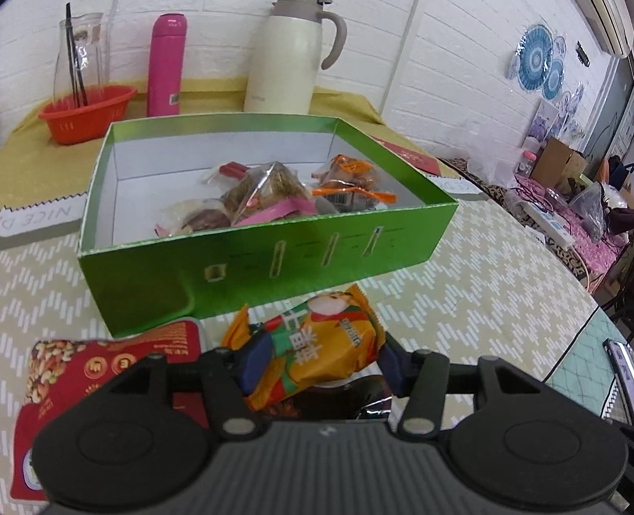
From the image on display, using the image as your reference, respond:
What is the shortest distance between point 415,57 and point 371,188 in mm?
673

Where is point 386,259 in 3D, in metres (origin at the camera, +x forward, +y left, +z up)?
(0.244, -0.056, -0.001)

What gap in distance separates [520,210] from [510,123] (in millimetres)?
529

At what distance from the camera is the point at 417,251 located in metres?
0.262

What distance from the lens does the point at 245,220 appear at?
200 mm

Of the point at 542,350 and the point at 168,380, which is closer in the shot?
the point at 168,380

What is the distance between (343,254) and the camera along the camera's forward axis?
210 mm

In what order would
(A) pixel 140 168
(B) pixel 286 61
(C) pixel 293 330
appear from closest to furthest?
(C) pixel 293 330
(A) pixel 140 168
(B) pixel 286 61

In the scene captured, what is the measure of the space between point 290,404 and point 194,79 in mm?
612

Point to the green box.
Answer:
[255, 253]

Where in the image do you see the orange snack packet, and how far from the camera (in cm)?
(321, 347), 12.4 cm

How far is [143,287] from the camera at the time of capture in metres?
0.144

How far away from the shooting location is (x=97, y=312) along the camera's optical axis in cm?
16.5

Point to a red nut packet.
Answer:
(75, 368)

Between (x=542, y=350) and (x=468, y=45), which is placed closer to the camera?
(x=542, y=350)

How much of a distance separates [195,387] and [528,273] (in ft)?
1.292

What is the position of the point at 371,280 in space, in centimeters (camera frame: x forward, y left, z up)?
(25.0, -4.5, -1.9)

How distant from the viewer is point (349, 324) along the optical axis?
0.415ft

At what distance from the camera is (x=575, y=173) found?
1.097 m

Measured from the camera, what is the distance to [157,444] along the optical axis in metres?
0.048
